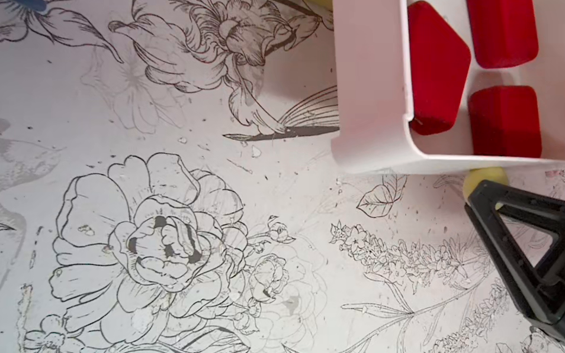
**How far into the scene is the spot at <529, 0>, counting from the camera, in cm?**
Roughly 25.8 centimetres.

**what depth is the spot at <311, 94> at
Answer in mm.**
The depth is 312 millimetres.

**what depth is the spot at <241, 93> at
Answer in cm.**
The depth is 28.7 centimetres.

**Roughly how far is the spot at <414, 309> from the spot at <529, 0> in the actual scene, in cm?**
approx 24.5 centimetres

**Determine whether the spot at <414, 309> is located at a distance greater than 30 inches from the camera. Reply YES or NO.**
NO

